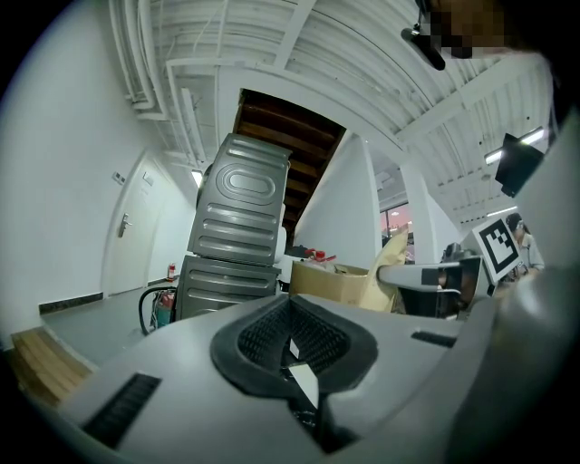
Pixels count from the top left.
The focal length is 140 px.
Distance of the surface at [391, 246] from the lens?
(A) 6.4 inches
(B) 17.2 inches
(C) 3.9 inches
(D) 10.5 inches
A

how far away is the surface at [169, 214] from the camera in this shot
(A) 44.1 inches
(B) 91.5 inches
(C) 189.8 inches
B

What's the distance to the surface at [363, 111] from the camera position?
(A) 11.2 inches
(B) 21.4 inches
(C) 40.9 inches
C

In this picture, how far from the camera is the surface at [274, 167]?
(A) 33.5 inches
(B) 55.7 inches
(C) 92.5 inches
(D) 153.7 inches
A

